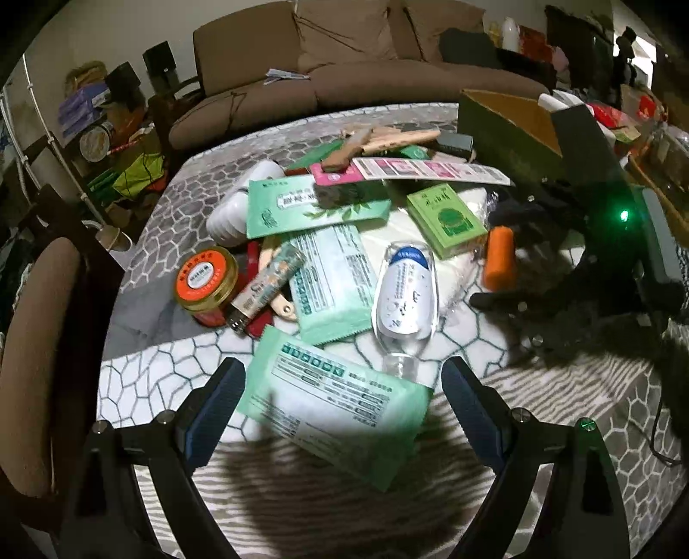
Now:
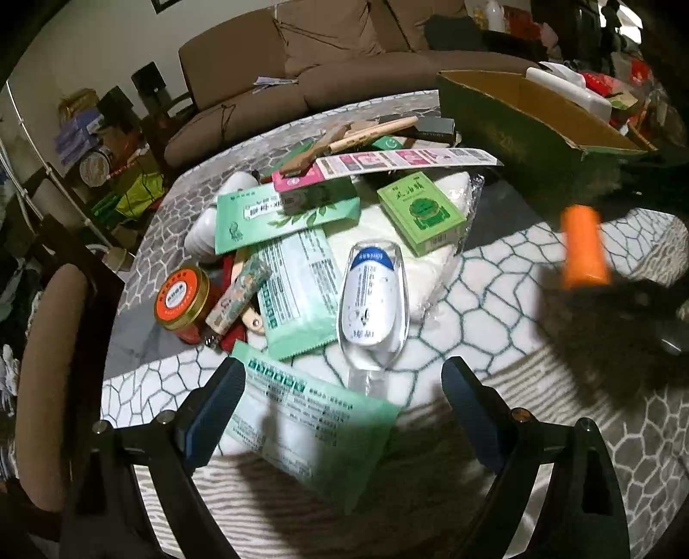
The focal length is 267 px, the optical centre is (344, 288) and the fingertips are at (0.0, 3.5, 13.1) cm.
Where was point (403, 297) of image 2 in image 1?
[436, 294]
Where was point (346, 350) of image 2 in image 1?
[382, 338]
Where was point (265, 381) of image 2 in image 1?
[300, 365]
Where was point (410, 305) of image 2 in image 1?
[440, 302]
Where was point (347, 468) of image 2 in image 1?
[385, 447]
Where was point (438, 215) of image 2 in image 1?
[463, 225]
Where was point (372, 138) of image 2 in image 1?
[401, 146]
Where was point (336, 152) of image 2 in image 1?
[368, 154]
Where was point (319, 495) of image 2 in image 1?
[353, 475]
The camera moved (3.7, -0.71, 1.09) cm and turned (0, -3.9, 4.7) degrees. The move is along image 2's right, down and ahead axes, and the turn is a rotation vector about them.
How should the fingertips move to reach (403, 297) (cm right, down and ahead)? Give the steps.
In image 1: (436, 294)
Lens distortion: small
With the camera's turn undone = (436, 294) rotated by (0, 3.9, -4.7) degrees = (457, 286)
Parallax in x = 457 − 403 = 54 px
Pixels from centre = 457 − 344 = 113 px
Depth = (focal length × move right − pixels from centre × move ahead) ÷ parallax = (267 × 3.7 − 113 × 1.09) ÷ 54 = (987.9 − 123.17) ÷ 54 = 864.73 ÷ 54 = 16.0 cm
Right of the camera = (x − centre x) × depth ÷ focal length = (403 − 344) × 16.0 ÷ 267 = 3.5 cm
Down from the camera = (y − centre y) × depth ÷ focal length = (297 − 288) × 16.0 ÷ 267 = 0.5 cm
From the fingertips = (right, down, depth) − fingertips = (3.5, 0.5, 16.0) − (0.0, 3.5, 13.1) = (3.5, -3.0, 2.9) cm
Would closing now pinch that exact spot? no
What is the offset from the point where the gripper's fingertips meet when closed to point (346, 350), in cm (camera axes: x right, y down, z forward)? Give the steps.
In image 1: (382, 338)
Lens distortion: small
With the camera's turn undone = (382, 338) rotated by (0, 3.9, -4.7) degrees = (405, 335)
Parallax in x = 405 − 346 = 59 px
Pixels from centre = 405 − 344 = 61 px
Depth = (focal length × move right − pixels from centre × move ahead) ÷ parallax = (267 × 3.7 − 61 × 1.09) ÷ 59 = (987.9 − 66.49) ÷ 59 = 921.41 ÷ 59 = 15.6 cm
Right of the camera = (x − centre x) × depth ÷ focal length = (346 − 344) × 15.6 ÷ 267 = 0.1 cm
Down from the camera = (y − centre y) × depth ÷ focal length = (350 − 288) × 15.6 ÷ 267 = 3.6 cm
From the fingertips = (right, down, depth) − fingertips = (0.1, 3.6, 15.6) − (0.0, 3.5, 13.1) = (0.1, 0.1, 2.5) cm
Would closing now pinch that exact spot? no
